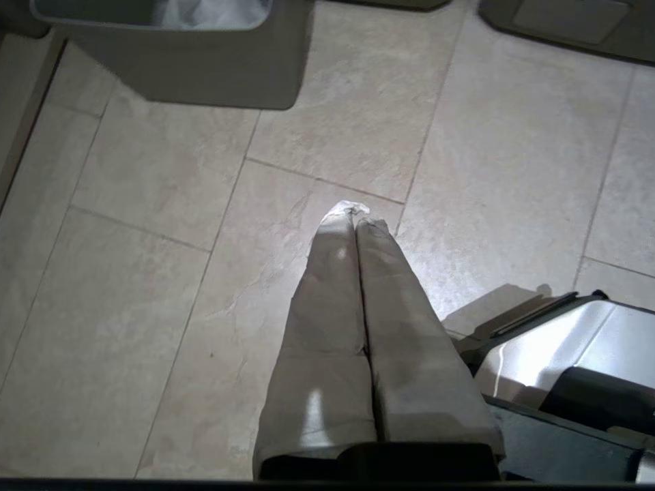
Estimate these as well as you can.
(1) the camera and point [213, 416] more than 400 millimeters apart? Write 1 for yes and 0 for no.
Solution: 1
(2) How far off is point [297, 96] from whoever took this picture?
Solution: Close to 929 millimeters.
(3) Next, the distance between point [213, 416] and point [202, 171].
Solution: Close to 508 millimeters.
